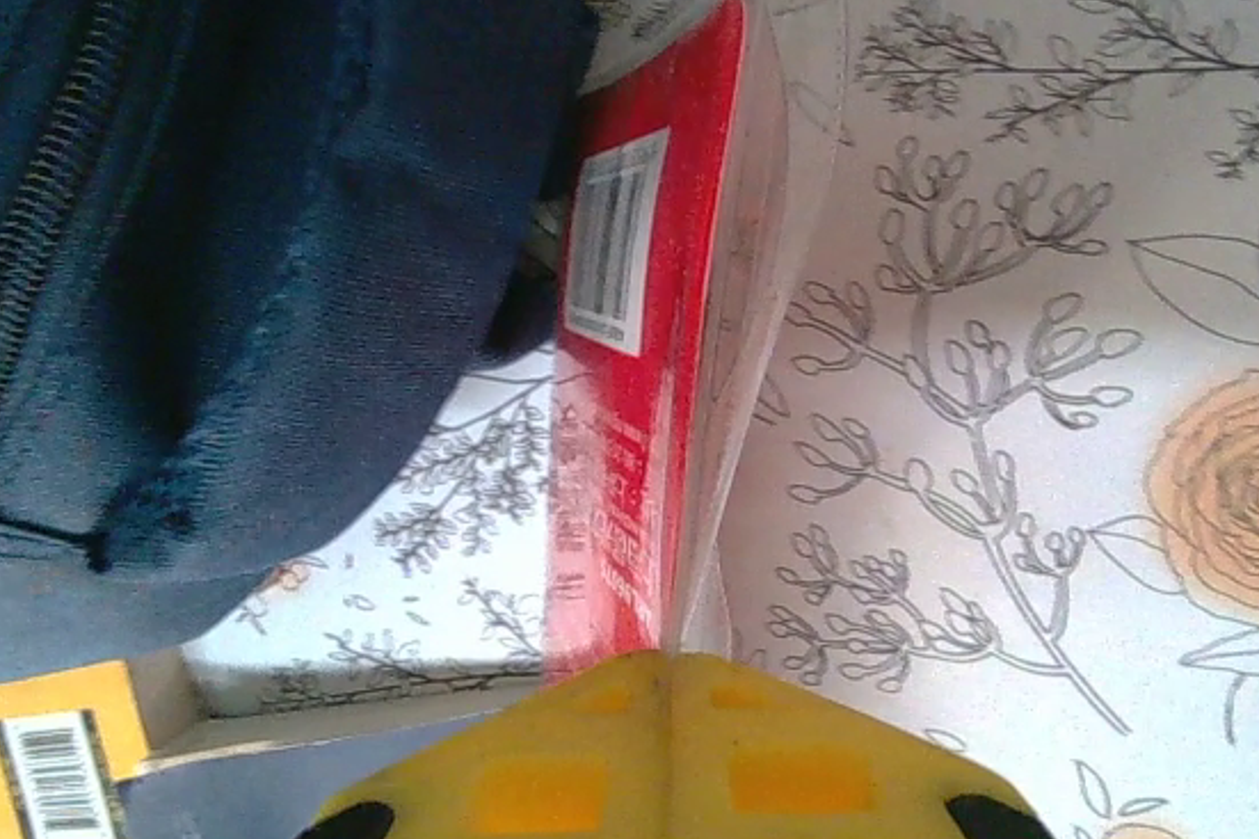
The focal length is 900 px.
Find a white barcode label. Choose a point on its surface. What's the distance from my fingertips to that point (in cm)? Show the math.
Where the fingertips would meet: pixel (666, 696), depth ≈ 9.3 cm
White barcode label: pixel (615, 197), depth ≈ 12.7 cm
Forward = object depth − fingertip depth = 12.7 − 9.3 = 3.4 cm
Right of the fingertips ≈ -0.7 cm
Down from the fingertips ≈ -5.8 cm
Distance = √(forward² + right² + down²) = √(3.4² + (-0.7)² + (-5.8)²) = 6.8 cm
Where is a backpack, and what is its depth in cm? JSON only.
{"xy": [250, 60], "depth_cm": 10.8}
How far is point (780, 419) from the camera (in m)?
0.16
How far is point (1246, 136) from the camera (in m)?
0.13
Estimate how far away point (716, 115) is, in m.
0.11
